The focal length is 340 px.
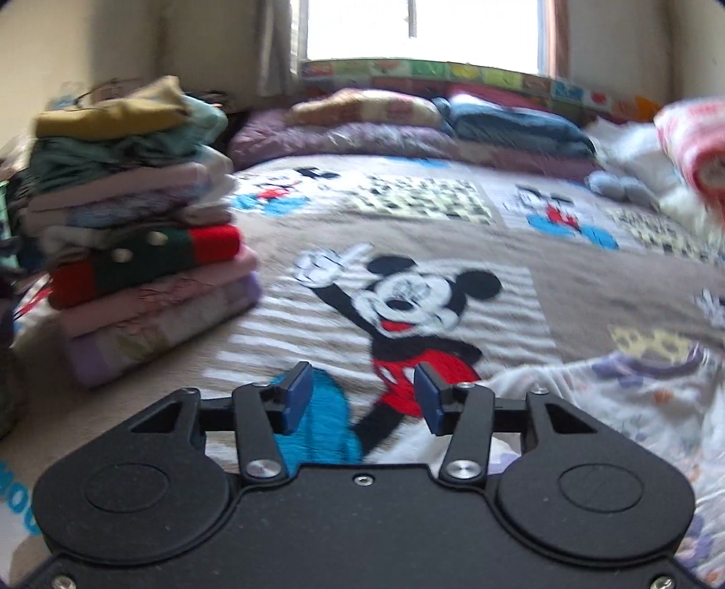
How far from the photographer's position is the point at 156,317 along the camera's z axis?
0.253m

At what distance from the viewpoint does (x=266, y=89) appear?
1.324m

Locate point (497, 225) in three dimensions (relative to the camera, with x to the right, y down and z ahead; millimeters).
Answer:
(220, -112, 521)

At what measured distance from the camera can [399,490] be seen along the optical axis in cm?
5.5

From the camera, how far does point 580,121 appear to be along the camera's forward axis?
1.206 meters

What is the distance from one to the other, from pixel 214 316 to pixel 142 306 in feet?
0.239

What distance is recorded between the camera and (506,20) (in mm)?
1142

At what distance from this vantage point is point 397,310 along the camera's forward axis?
0.322 meters

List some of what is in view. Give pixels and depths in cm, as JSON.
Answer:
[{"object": "Mickey Mouse bedspread", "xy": [453, 218], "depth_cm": 54.5}]

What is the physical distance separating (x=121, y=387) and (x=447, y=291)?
328mm

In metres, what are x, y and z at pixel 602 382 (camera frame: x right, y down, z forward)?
(0.184, 0.069, 0.207)

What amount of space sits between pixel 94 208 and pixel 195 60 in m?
1.794

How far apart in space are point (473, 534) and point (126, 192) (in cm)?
31.1

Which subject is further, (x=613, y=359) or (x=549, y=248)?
(x=549, y=248)

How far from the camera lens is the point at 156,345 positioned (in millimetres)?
252

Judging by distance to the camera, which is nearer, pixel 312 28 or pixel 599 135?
pixel 599 135

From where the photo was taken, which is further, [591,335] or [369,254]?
[369,254]

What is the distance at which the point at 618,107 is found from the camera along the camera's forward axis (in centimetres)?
111.0
